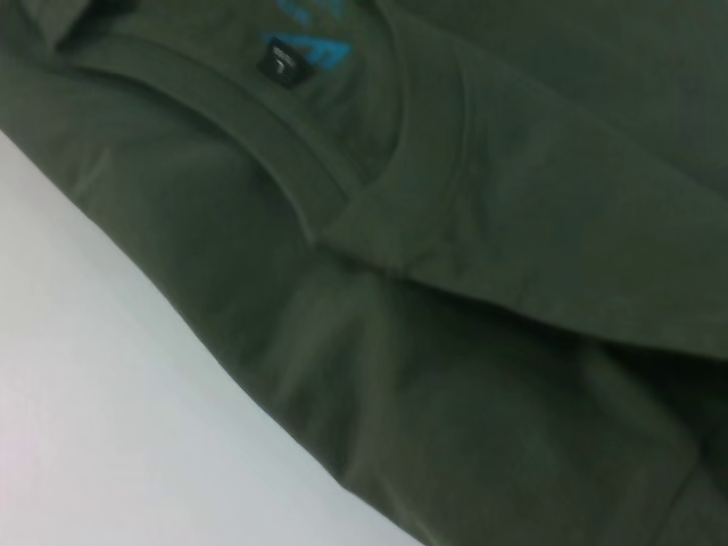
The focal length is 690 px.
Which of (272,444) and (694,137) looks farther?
(694,137)

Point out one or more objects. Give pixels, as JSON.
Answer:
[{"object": "tag", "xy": [281, 63]}]

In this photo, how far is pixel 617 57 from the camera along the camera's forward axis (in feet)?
0.881

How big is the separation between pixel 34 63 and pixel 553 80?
0.201 m

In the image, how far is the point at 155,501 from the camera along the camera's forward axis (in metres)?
0.209

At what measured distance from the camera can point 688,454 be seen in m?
0.200

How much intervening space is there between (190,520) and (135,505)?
0.058 ft

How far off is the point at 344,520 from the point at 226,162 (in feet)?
0.417

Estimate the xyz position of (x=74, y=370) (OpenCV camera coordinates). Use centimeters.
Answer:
(-9.7, 3.1, 22.8)

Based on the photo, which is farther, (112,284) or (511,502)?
(112,284)

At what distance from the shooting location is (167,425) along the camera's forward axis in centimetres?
21.9

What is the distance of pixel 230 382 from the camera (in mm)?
224

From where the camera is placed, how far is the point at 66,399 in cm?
22.4

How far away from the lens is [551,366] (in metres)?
0.217

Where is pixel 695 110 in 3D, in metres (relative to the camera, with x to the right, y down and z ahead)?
(0.120, -0.061, 0.257)

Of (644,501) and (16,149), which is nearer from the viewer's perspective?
(644,501)

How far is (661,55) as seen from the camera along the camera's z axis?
0.268 meters

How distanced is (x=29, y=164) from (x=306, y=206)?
113 millimetres
